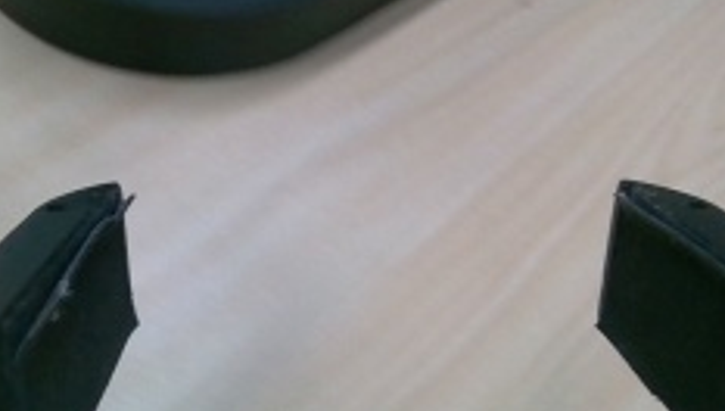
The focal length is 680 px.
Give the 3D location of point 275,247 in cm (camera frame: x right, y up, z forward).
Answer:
(-2.4, -1.1, 18.4)

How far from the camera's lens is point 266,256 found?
0.182 m

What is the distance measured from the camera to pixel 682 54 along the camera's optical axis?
26.8cm

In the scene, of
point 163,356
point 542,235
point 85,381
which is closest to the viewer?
point 85,381

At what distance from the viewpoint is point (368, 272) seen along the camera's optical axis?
189mm

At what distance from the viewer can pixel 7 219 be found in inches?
6.53

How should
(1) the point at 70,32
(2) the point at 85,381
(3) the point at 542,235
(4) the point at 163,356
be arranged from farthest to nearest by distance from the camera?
1. (3) the point at 542,235
2. (1) the point at 70,32
3. (4) the point at 163,356
4. (2) the point at 85,381

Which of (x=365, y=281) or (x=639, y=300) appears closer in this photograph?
(x=639, y=300)

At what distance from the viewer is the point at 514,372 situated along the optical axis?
0.188 meters

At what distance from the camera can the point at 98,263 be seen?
0.084 m

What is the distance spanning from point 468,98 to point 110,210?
0.160 meters

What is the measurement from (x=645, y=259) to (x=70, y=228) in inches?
2.92

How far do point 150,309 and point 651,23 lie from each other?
0.220 m

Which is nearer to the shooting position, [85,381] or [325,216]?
[85,381]

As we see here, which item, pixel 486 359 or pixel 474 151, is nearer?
pixel 486 359

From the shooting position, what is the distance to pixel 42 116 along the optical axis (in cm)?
18.1

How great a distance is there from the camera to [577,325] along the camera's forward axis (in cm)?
20.0

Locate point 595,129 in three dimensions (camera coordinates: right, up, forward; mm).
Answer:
(79, 26, 238)

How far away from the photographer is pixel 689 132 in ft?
0.817

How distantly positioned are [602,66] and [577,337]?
10.7 centimetres

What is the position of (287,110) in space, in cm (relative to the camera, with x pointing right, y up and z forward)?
(-2.3, 2.9, 20.5)

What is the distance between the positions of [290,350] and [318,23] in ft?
0.325
